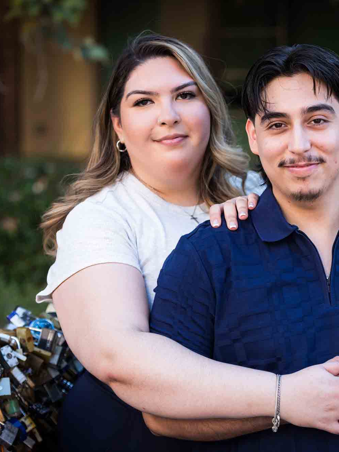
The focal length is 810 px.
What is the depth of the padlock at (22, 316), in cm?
278.9
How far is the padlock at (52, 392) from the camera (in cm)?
269.5
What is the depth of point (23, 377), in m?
2.514
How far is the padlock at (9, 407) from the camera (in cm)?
244.1
